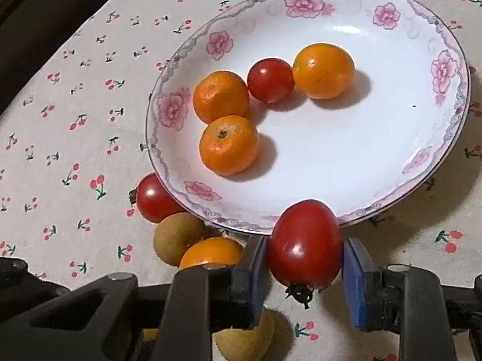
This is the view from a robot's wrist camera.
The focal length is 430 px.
Operator: If the red tomato at (271, 82) stays put, which way does the white floral plate at (358, 150) go to reach it, right or left?
Robot: left
Operator: Is the width of the red tomato at (271, 82) shorter than 1.4 cm?
Robot: no
Operator: Which direction on screen, down or up, brings the red tomato at (271, 82) to the white floral plate at (358, 150)?
Robot: down
